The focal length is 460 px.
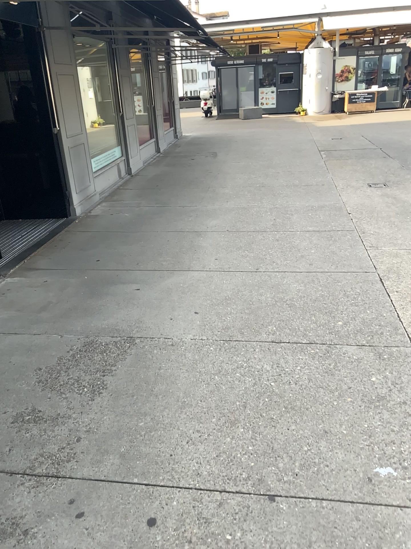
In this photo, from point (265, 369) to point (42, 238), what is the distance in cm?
335

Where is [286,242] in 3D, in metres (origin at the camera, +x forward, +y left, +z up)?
(4.40, -0.79, 0.25)

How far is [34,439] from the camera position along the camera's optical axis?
209 cm

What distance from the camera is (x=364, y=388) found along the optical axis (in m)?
2.29

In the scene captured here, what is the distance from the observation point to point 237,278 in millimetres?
3674

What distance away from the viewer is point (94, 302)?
3.42m

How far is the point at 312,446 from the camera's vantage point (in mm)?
1953

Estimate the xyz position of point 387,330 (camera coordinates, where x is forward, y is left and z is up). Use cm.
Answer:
(280, -112, -38)

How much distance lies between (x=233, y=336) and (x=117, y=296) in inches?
43.0

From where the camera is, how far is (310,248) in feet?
13.8

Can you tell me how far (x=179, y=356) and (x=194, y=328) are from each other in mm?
332

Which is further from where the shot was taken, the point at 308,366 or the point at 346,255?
the point at 346,255

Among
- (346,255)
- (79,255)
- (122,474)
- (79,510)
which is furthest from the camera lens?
(79,255)

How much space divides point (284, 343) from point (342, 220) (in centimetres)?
257

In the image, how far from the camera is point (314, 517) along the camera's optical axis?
1.64 metres

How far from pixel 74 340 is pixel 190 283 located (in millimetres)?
1090

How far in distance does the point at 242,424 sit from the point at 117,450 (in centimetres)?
57

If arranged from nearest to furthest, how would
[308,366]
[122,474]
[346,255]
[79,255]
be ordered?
[122,474]
[308,366]
[346,255]
[79,255]

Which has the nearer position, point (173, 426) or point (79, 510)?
point (79, 510)

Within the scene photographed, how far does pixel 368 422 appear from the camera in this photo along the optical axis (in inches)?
81.1

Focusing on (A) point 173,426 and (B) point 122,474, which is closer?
(B) point 122,474

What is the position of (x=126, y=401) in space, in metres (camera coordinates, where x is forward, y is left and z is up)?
(2.31, 0.40, -0.67)

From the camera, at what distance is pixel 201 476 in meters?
1.84
